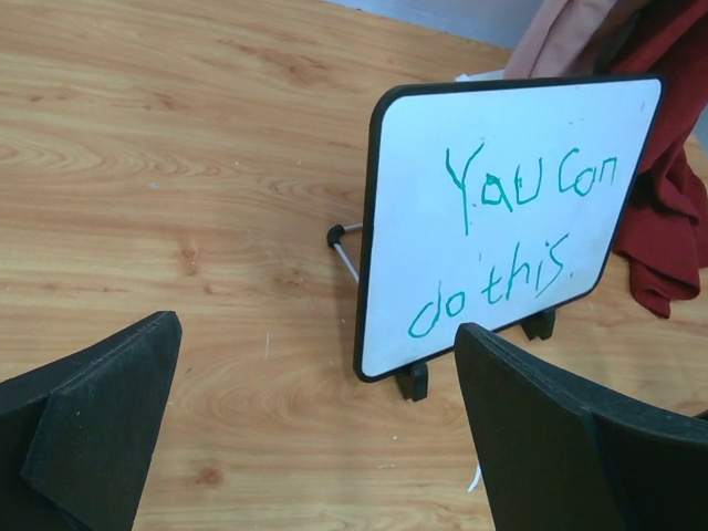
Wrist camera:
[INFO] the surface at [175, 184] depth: 417 mm
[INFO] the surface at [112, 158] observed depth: 406 mm
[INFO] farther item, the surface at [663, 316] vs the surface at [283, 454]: the surface at [663, 316]
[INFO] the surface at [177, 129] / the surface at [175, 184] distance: 65 mm
